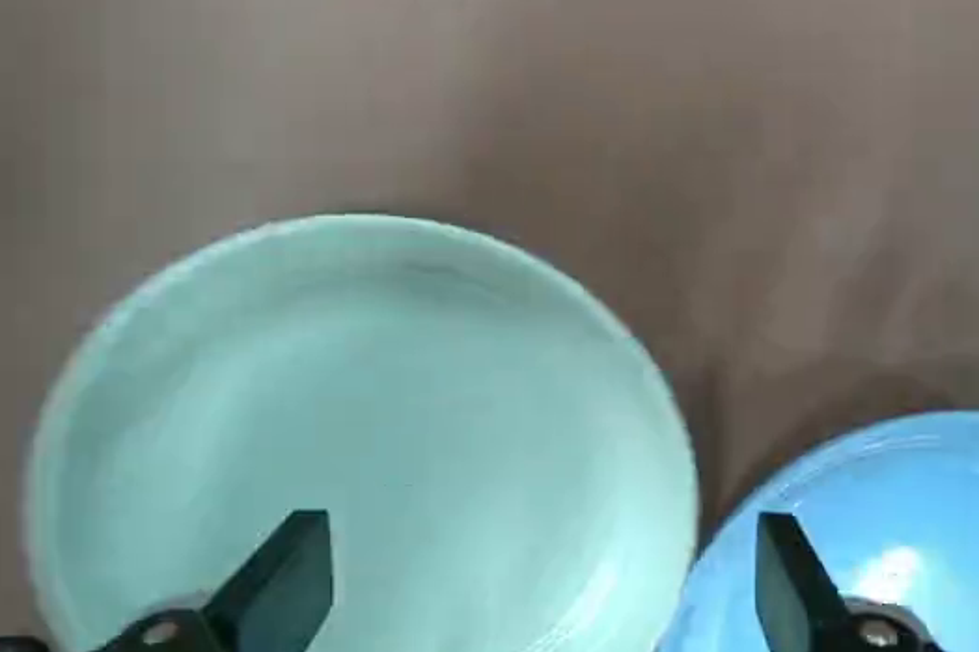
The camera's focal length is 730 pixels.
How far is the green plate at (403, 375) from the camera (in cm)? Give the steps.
Real size ≈ 20.0 cm
Edges: (30, 470), (692, 470)
Apparent size = 692 − 30 = 662 px
Depth = focal length × real size ÷ apparent size = 730 × 20.0 ÷ 662 = 22.1 cm
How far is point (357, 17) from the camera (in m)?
0.22
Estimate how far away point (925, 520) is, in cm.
26.2
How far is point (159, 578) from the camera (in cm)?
22.7
